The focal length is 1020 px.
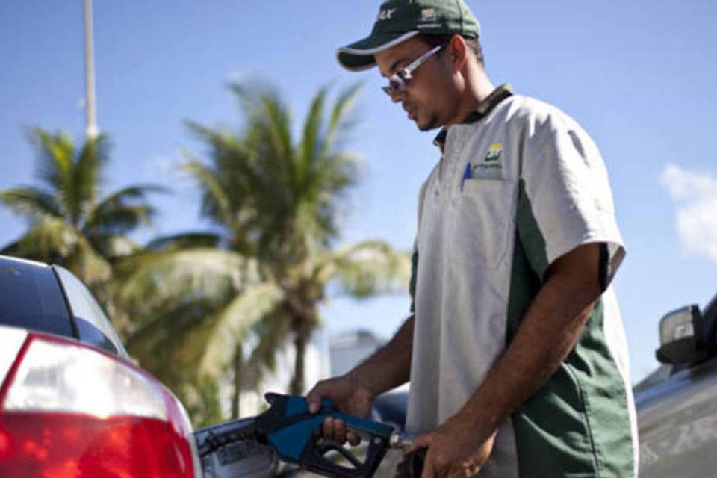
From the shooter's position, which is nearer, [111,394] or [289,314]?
[111,394]

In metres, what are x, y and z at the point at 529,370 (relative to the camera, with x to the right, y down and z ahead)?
(0.33, 0.25, 1.97)

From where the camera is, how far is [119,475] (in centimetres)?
143

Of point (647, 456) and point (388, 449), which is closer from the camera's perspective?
point (388, 449)

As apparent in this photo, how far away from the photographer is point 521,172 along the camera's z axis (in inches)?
82.8

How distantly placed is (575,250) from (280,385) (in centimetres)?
1762

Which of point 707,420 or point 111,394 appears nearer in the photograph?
point 111,394

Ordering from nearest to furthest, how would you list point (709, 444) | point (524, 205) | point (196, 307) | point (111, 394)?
point (111, 394), point (524, 205), point (709, 444), point (196, 307)

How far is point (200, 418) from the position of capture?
64.5 feet

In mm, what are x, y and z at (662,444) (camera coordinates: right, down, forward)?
(878, 595, 2945)

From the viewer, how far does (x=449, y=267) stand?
7.15 feet

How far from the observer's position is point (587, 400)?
2.02 metres

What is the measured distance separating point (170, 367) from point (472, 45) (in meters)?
16.4

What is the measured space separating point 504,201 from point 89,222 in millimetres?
19413

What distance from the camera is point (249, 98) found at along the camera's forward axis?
61.6 ft

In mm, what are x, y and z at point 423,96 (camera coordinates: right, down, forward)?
(153, -332, 2379)

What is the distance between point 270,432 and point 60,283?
1.87ft

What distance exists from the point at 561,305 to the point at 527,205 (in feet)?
0.75

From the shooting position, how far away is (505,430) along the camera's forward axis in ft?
6.75

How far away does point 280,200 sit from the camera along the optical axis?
18.7 meters

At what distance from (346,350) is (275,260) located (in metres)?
5.73

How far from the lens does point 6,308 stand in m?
2.00

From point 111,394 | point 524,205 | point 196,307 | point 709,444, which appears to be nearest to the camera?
point 111,394
